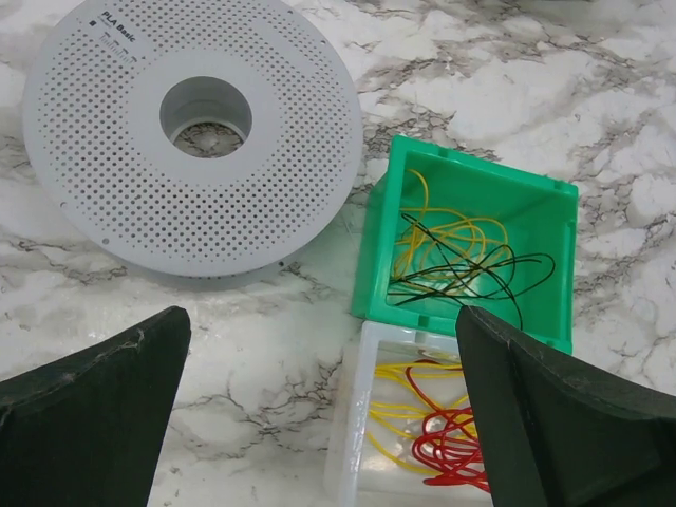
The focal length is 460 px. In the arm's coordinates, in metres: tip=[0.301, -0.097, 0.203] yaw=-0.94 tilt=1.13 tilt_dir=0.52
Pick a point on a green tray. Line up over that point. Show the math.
Green tray: at (479, 187)
Where the gripper would land: (271, 348)
Gap right in the picture ~ 0.137 m
Gap up in the picture ~ 0.112 m
Picture right, in the arm's axes = (cos(yaw), sin(yaw)) = (cos(-0.94), sin(-0.94)) = (0.590, -0.808)
Picture up, in the arm's axes = (-sin(yaw), cos(yaw)) = (0.808, 0.590)
Move = gap right * picture right + gap up * picture up = 0.137 * (0.590, -0.808) + 0.112 * (0.808, 0.590) = (0.171, -0.045) m
New position = tip + move = (0.301, -0.097) + (0.171, -0.045) = (0.472, -0.142) m
Length of the move = sqrt(0.171**2 + (-0.045)**2) = 0.177 m
Already lined up (within 0.02 m)? 0.177 >= 0.02, so no
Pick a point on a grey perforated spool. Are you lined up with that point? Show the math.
Grey perforated spool: at (151, 68)
Where the gripper would land: (271, 348)
Gap right in the picture ~ -0.085 m
Gap up in the picture ~ 0.163 m
Picture right, in the arm's axes = (cos(yaw), sin(yaw)) = (cos(-0.94), sin(-0.94)) = (0.590, -0.808)
Picture up, in the arm's axes = (-sin(yaw), cos(yaw)) = (0.808, 0.590)
Move = gap right * picture right + gap up * picture up = -0.085 * (0.590, -0.808) + 0.163 * (0.808, 0.590) = (0.082, 0.165) m
New position = tip + move = (0.301, -0.097) + (0.082, 0.165) = (0.383, 0.068) m
Length of the move = sqrt(0.082**2 + 0.165**2) = 0.184 m
Lined up (within 0.02 m)? 0.184 >= 0.02, so no
